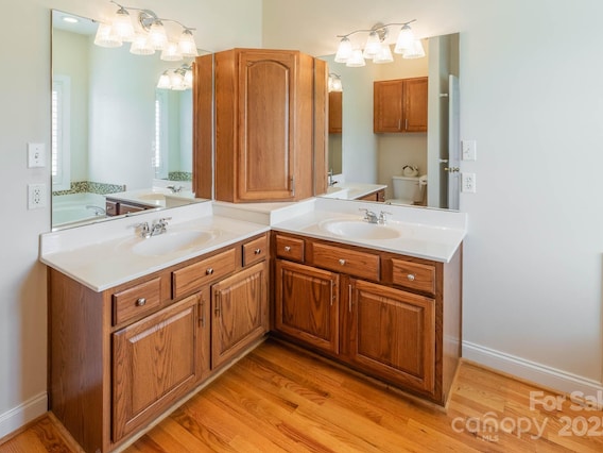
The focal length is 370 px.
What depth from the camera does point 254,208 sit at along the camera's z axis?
8.09 feet

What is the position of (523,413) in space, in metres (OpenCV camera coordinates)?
(1.14, 0.95, 1.90)

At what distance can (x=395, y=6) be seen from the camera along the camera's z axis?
7.66 feet

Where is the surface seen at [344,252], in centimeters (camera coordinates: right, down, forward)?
(24, 15, 208)

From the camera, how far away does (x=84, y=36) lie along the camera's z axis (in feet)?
6.03

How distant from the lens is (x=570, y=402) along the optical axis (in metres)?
1.98

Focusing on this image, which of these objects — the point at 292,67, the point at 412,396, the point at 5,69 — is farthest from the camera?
the point at 292,67

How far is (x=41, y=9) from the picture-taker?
5.46ft

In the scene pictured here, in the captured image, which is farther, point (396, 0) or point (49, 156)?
point (396, 0)

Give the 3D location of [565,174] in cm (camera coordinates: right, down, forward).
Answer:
(136, -27, 191)

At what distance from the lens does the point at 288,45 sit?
2.86 m

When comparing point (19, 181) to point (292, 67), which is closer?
point (19, 181)

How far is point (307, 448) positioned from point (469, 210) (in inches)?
61.8

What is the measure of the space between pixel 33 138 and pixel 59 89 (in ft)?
0.90

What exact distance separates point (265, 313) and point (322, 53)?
6.18ft

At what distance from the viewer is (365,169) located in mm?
2589

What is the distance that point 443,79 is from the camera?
7.24 feet

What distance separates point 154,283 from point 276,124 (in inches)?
55.3

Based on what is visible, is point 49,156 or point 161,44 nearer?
point 49,156

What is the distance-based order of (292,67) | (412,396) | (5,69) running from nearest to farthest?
(5,69) < (412,396) < (292,67)

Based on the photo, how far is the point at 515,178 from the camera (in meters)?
2.05

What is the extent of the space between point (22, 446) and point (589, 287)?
2.84 metres

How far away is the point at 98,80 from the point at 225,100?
2.67 feet
